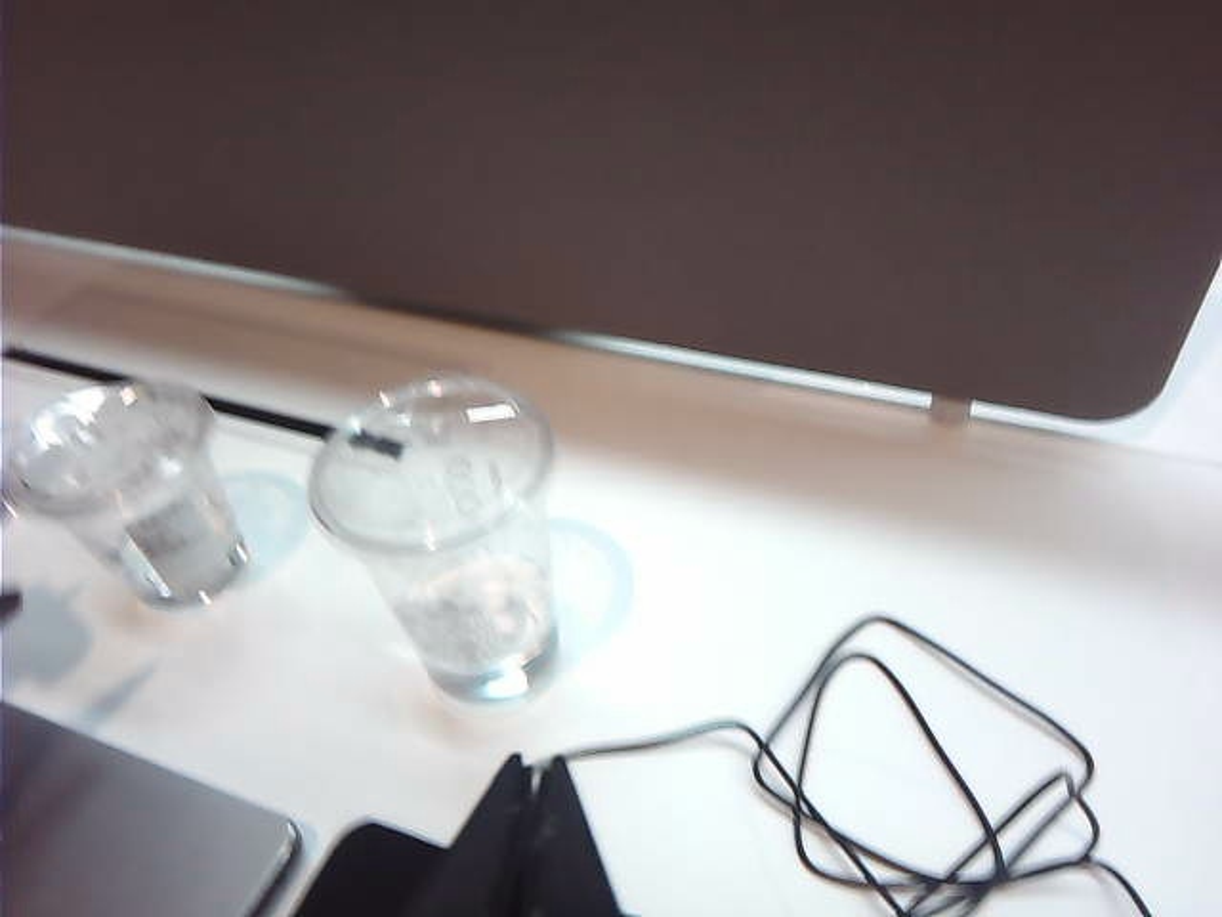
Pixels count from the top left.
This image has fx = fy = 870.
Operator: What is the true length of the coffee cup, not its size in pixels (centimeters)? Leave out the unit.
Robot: 11.6
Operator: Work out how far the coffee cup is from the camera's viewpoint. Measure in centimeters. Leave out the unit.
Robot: 41.0
